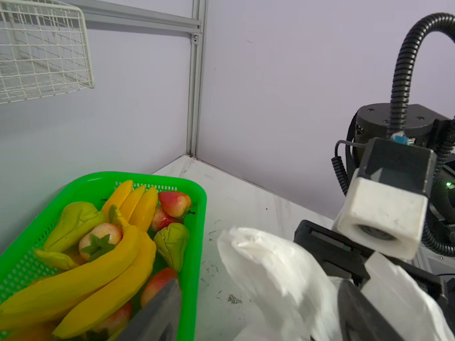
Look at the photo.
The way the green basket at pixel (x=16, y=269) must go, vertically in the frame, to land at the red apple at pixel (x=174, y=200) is up.
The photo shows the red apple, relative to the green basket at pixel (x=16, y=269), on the right.
